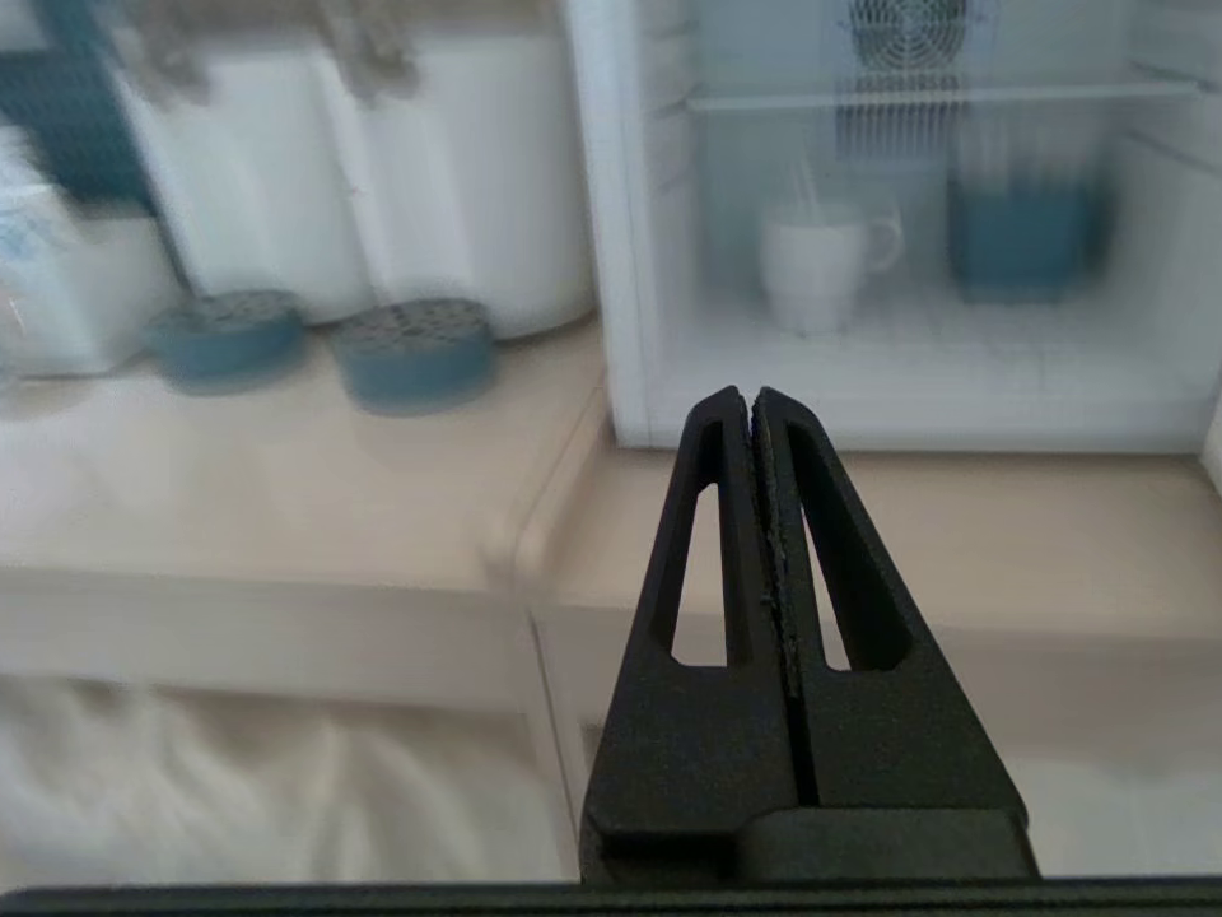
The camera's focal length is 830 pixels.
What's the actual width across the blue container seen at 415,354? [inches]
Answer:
4.4 inches
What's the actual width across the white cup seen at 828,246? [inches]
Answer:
3.5 inches
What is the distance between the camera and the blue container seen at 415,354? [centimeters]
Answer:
60.1 centimeters
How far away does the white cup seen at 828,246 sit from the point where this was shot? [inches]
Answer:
20.8 inches
